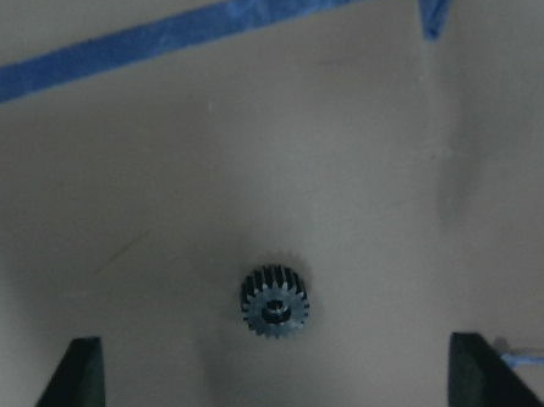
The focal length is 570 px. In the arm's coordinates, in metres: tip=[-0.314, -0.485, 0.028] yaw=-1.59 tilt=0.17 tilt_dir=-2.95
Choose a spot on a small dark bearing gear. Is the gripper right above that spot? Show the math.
Small dark bearing gear: pixel (275, 297)
Spot straight below the gripper: (265, 305)
Offset right in the picture ≈ 0.003 m
Offset up in the picture ≈ 0.003 m
Picture right, in the arm's axes = (cos(yaw), sin(yaw)) = (cos(-1.59), sin(-1.59)) = (-0.019, -1.000)
Picture up, in the arm's axes = (-sin(yaw), cos(yaw)) = (1.000, -0.019)
Move = offset right × picture right + offset up × picture up = 0.003 × (-0.019, -1.000) + 0.003 × (1.000, -0.019) = (0.003, -0.003) m
New position = tip + move = (-0.314, -0.485) + (0.003, -0.003) = (-0.311, -0.488) m
Length of the move = √(0.003² + (-0.003)²) = 0.004 m
Lined up (within 0.02 m)? 0.004 < 0.02, so yes
